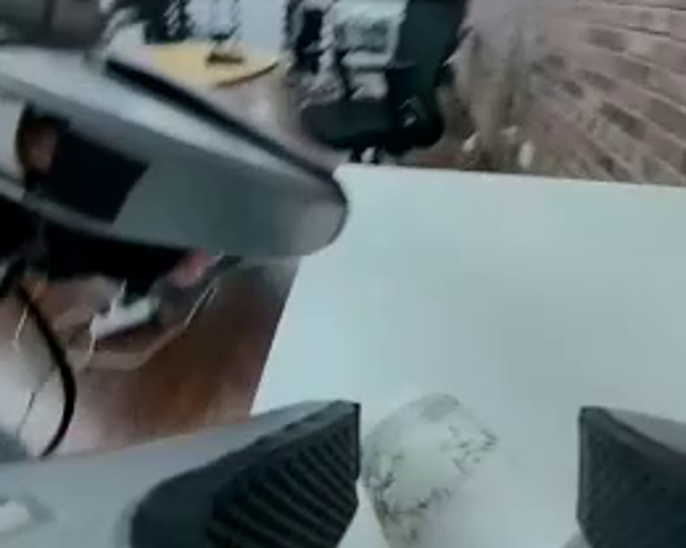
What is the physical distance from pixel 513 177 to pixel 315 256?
0.269m

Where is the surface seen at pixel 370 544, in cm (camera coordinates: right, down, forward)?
(0.7, 12.4, 17.2)

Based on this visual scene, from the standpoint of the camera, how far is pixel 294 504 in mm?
84

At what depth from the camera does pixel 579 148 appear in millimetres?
1002

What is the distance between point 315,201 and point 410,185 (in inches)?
13.61

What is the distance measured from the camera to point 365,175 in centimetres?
46.5

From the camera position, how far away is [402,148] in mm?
1664

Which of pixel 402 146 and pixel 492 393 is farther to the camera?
pixel 402 146

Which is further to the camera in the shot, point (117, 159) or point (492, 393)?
point (492, 393)

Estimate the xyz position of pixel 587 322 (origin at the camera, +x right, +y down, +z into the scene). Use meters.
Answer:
(0.176, 0.042, 0.258)

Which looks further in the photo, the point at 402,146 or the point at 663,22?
the point at 402,146

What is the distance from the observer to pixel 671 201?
0.384 meters

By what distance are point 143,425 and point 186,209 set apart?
1236 millimetres

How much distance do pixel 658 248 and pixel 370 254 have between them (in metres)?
0.288

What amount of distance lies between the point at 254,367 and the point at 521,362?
111.6cm

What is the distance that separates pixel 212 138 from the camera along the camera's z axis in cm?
10.4

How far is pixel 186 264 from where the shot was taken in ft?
0.530

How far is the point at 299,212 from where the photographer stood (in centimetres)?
11.4

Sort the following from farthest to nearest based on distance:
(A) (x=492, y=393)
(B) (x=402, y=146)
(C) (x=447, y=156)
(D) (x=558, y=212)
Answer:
(C) (x=447, y=156) > (B) (x=402, y=146) > (D) (x=558, y=212) > (A) (x=492, y=393)

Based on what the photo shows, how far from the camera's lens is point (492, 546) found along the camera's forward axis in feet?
0.530

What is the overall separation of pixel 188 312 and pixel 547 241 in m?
1.311

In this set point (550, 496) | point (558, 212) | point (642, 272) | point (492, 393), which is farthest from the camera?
point (558, 212)

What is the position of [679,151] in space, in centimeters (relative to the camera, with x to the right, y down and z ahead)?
(62.5, -22.0, 54.8)
